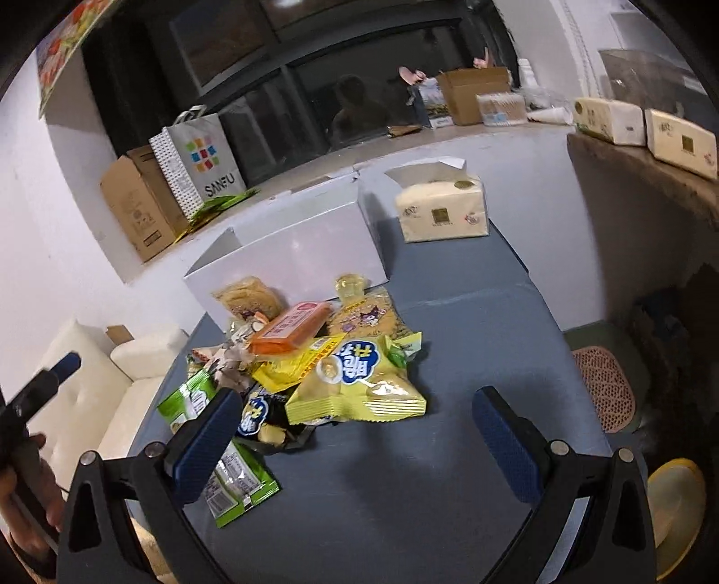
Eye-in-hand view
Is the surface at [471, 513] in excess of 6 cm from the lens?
yes
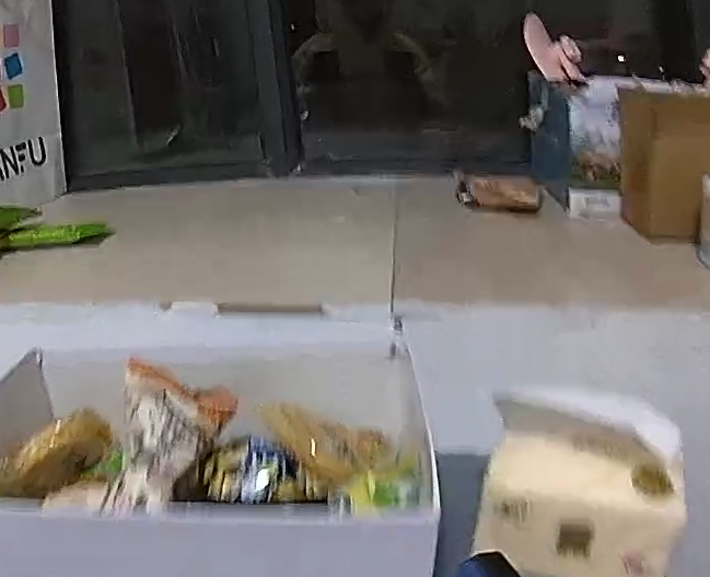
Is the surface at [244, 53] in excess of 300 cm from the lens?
no
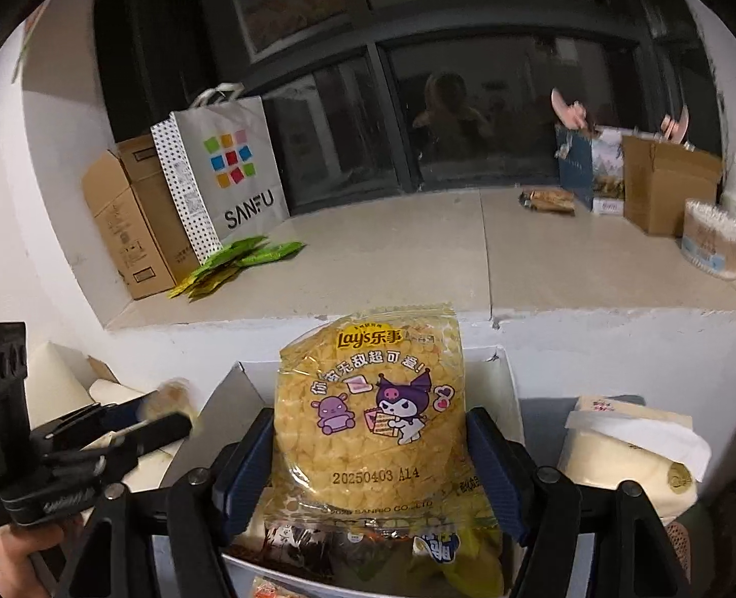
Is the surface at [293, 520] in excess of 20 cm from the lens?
no
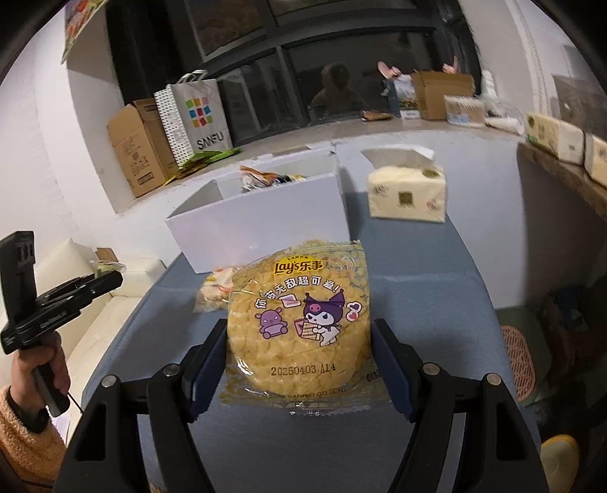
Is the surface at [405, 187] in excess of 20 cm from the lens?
yes
